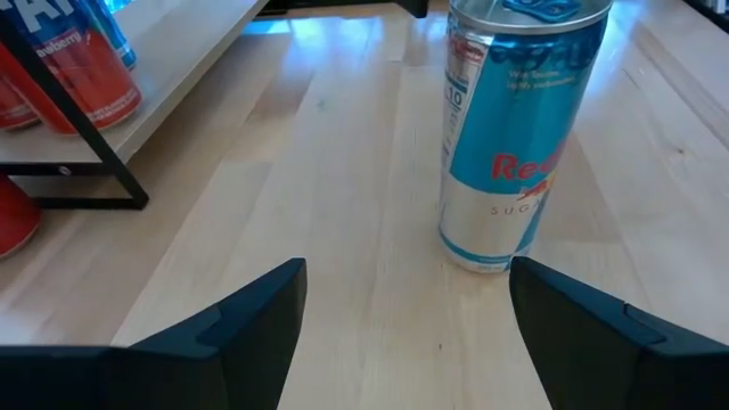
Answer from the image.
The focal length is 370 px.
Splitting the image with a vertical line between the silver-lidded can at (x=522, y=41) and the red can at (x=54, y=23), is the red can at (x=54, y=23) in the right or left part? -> Left
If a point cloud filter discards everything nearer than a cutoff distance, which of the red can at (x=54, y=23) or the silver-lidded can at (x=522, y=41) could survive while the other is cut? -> The red can
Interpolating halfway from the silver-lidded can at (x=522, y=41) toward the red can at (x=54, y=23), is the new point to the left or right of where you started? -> Left
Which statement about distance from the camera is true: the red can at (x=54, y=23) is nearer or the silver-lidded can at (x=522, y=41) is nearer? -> The silver-lidded can is nearer
